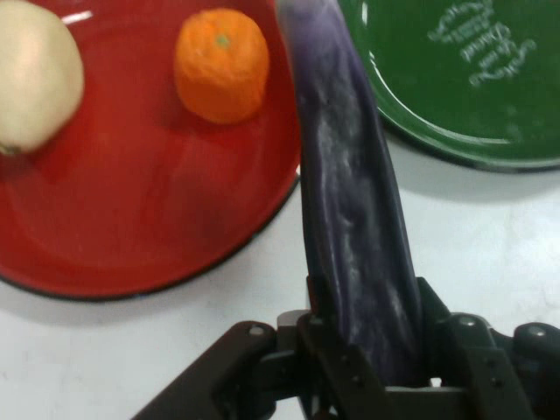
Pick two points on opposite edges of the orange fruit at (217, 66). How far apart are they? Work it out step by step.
Real span ≈ 5.7 cm
Edge pixels: (174, 66), (269, 66)
Span in the image = 269 - 174 = 95 px
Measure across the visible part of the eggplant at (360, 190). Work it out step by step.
Real span ≈ 3.0 cm
Edge pixels: (302, 202), (396, 183)
Span in the image = √((396 - 302)² + (202 - 183)²) = 96 px
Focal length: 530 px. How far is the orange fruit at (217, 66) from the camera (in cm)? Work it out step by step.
Distance = focal length · real span / span in the image = 530 · 5.7 / 95 = 31.8 cm
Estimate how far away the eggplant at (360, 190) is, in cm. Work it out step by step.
Distance = focal length · real span / span in the image = 530 · 3.0 / 96 = 16.6 cm
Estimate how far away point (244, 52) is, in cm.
30.9
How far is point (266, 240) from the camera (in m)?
0.33
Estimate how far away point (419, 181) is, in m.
0.33
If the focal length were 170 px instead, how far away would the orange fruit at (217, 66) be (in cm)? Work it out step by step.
Distance = focal length · real span / span in the image = 170 · 5.7 / 95 = 10.2 cm
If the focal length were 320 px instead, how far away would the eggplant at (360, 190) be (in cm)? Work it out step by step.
Distance = focal length · real span / span in the image = 320 · 3.0 / 96 = 10.0 cm
